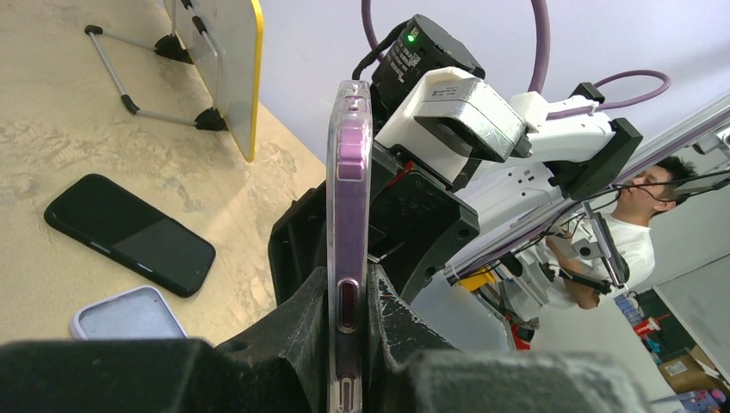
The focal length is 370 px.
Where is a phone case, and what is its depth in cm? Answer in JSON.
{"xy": [350, 120], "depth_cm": 10.0}
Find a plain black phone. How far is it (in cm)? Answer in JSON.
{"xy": [97, 212], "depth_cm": 35.2}
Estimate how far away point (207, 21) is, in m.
0.458
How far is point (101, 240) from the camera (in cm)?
34.0
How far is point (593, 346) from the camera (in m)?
2.778
